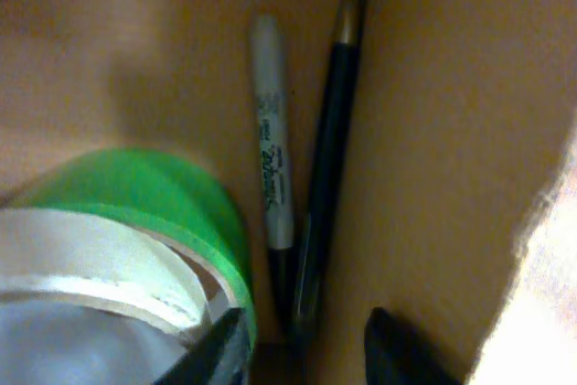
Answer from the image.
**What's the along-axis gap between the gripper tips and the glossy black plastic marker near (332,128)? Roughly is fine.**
~7 centimetres

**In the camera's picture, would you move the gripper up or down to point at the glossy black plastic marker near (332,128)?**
up

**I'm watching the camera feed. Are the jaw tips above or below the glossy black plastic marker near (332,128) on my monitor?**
below

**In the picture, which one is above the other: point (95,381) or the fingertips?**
the fingertips

